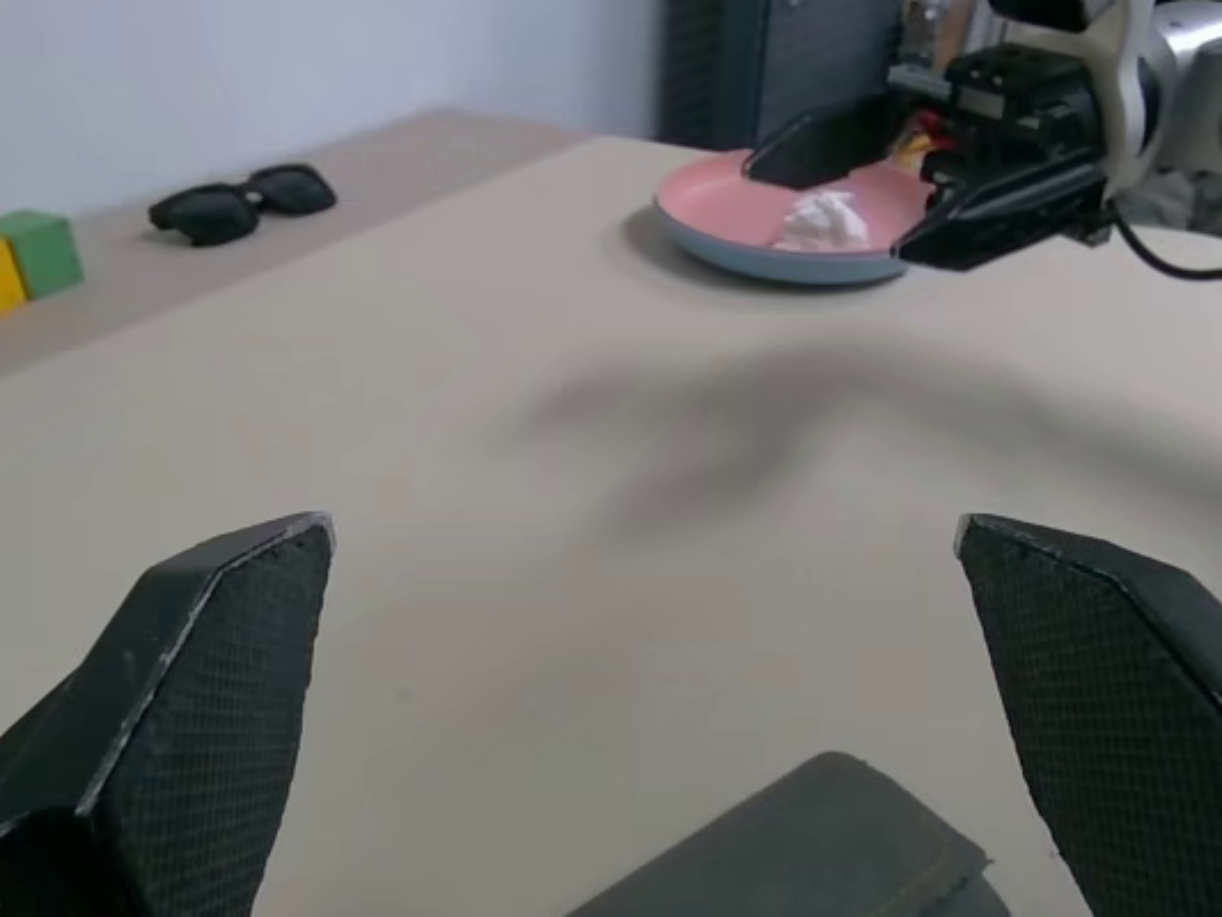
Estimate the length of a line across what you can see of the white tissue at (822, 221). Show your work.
True size ~ 4.8 cm
Edge pixels: (785, 221), (863, 221)
Size in pixels = 863 - 785 = 78 px
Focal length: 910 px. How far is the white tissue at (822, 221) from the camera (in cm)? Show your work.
Depth = focal length * true size / size in pixels = 910 * 4.8 / 78 = 56.0 cm
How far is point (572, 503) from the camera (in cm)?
36.0
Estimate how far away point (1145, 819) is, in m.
0.070
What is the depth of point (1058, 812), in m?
0.083
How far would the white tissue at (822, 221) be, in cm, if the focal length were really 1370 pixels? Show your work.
Depth = focal length * true size / size in pixels = 1370 * 4.8 / 78 = 84.3 cm
